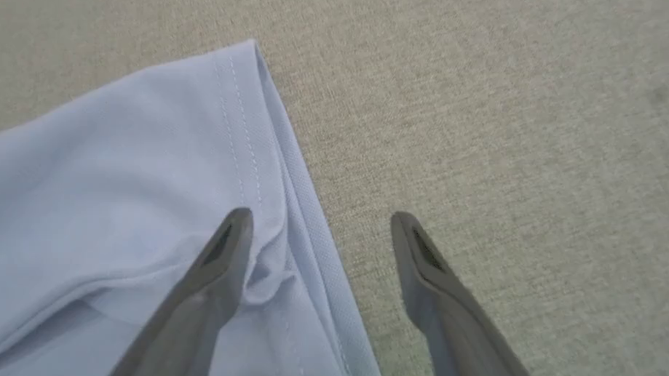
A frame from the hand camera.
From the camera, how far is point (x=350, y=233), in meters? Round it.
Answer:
It's roughly 0.13 m from the lens.
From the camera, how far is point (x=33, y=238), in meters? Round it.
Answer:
It's roughly 0.14 m from the lens.
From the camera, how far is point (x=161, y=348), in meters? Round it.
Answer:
It's roughly 0.06 m from the lens.
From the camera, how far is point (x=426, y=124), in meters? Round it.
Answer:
It's roughly 0.14 m from the lens.
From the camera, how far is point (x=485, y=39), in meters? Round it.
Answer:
It's roughly 0.15 m from the lens.
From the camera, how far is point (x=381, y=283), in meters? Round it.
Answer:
It's roughly 0.12 m from the lens.
